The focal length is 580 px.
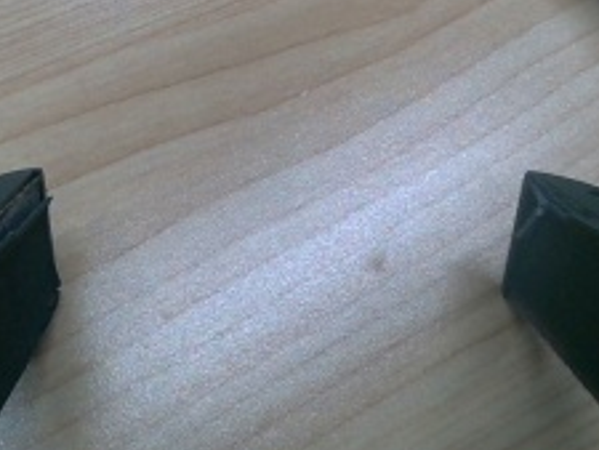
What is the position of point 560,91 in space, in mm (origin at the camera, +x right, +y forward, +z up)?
(55, 128, 28)

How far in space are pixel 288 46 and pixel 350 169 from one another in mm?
32

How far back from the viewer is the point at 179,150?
0.113 m

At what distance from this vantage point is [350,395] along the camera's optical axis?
0.323ft

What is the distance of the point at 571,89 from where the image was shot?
0.422 ft

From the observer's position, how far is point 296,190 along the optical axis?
11.2cm

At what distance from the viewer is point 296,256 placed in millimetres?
107

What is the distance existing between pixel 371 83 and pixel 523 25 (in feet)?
0.131

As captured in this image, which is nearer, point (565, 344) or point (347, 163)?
point (565, 344)

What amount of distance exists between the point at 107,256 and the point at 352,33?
72 mm

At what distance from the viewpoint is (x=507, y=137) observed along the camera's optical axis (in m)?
0.122

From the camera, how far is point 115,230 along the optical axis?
0.105 metres

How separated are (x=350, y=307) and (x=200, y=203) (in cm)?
3.4

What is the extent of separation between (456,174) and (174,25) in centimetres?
6.8

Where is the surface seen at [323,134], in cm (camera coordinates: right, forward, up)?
(0.5, 11.8, 1.8)

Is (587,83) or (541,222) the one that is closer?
(541,222)

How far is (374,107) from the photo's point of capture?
0.122 metres

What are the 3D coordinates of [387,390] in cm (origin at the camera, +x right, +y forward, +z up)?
(1.4, 9.9, -2.8)

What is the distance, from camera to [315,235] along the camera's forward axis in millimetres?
109

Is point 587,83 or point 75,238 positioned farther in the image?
point 587,83

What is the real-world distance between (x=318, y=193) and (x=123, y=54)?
2.04 inches
